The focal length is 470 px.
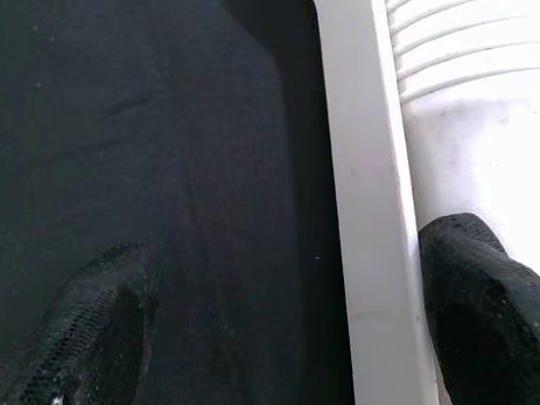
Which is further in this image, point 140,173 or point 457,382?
point 140,173

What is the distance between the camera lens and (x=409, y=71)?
100mm

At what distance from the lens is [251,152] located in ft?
0.421

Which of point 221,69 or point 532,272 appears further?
point 221,69

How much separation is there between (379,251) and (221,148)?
5.1cm

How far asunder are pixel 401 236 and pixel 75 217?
8.0 cm

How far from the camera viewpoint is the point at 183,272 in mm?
120

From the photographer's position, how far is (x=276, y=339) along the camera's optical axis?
0.403 ft

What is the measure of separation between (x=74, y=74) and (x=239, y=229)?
0.204 ft

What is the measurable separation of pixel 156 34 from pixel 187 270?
6.5 cm

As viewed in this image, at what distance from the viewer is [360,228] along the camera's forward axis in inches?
4.25

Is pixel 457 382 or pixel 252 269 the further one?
pixel 252 269

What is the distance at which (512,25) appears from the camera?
0.100 m

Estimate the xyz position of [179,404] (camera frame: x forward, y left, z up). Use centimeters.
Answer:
(11.7, 2.3, -5.0)

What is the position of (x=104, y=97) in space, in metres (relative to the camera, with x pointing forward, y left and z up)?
(0.125, 0.045, 0.028)

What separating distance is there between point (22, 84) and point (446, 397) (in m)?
0.126

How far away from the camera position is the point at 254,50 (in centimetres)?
13.3

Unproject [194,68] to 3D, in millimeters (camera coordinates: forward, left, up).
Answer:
(129, 21, 37)

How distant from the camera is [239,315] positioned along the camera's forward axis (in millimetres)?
122

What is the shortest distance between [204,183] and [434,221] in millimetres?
58

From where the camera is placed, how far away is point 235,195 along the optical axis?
0.126 m
